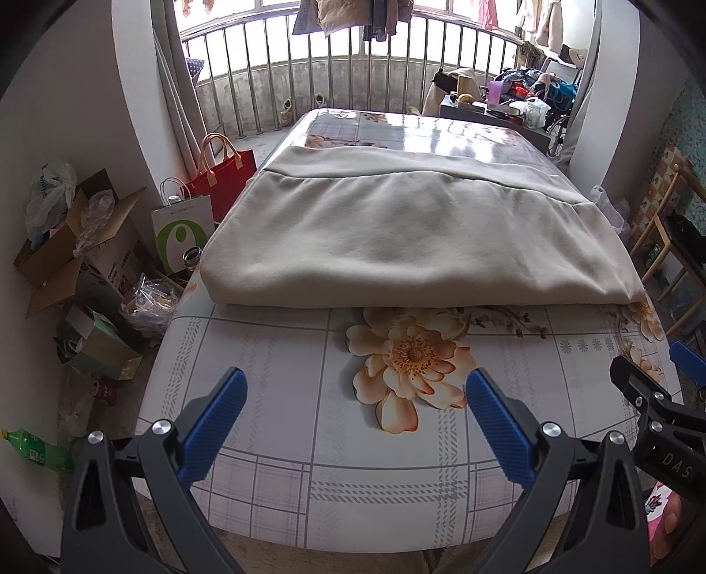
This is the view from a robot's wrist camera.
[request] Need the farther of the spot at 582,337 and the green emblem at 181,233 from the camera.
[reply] the green emblem at 181,233
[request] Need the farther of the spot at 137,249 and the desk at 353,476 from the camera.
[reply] the spot at 137,249
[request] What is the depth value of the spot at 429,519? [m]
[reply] roughly 0.119 m
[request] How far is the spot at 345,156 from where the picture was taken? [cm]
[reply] roughly 30.6 cm
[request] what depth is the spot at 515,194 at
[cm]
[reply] roughly 25.8 cm
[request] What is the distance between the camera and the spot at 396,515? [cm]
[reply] roughly 12.3 cm
